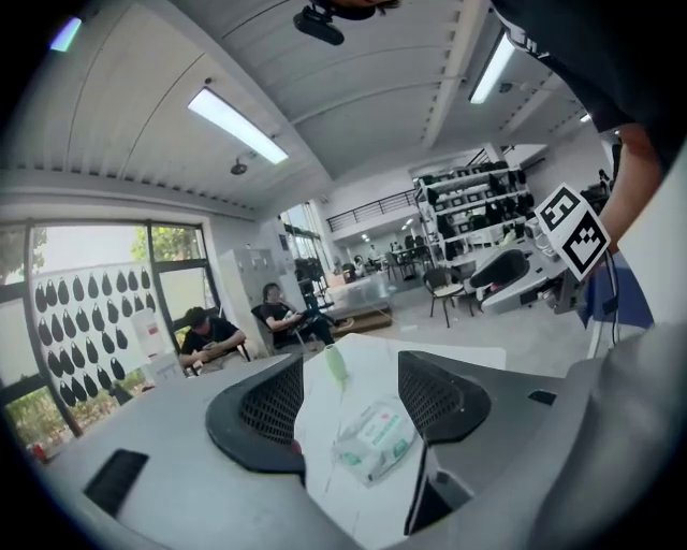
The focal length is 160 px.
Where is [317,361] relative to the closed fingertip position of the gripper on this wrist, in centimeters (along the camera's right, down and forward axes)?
(-14.6, 34.4, 56.0)

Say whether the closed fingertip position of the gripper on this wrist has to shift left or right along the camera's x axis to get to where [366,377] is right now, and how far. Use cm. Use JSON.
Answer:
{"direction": "right", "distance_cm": 5.5}

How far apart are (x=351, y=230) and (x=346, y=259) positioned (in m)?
0.979

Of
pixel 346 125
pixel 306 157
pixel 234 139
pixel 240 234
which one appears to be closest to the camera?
pixel 234 139

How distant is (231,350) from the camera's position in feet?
4.463

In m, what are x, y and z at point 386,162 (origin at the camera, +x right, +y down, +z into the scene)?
(0.727, -2.062, 2.619)

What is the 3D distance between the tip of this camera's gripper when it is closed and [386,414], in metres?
0.327

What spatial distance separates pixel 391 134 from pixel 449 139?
1.305 meters

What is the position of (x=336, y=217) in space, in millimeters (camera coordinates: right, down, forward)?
(-368, -1831, 5104)

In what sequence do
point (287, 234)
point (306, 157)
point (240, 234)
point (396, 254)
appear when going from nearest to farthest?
point (306, 157) → point (240, 234) → point (396, 254) → point (287, 234)

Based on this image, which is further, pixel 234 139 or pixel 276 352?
pixel 276 352

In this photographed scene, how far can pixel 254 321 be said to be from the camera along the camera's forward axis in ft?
6.995

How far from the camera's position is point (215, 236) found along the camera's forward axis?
7.299 feet

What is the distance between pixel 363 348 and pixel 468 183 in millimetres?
3100

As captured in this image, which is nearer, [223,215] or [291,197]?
[223,215]

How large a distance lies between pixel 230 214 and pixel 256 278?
1.378 m

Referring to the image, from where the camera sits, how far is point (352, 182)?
2833 mm

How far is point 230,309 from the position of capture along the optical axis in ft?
7.295

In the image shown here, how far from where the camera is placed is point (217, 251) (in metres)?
2.219

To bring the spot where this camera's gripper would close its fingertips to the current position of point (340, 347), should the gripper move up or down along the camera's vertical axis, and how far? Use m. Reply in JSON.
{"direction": "down", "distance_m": 0.308}

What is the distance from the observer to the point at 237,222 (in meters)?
2.790

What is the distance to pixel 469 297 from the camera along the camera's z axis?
227.4 cm

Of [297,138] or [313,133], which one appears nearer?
[297,138]

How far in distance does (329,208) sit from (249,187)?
310.4cm

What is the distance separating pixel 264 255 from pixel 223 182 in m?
1.407

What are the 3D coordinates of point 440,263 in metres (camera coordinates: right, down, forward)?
(1.648, -0.173, 2.640)

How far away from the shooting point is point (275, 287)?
7.018ft
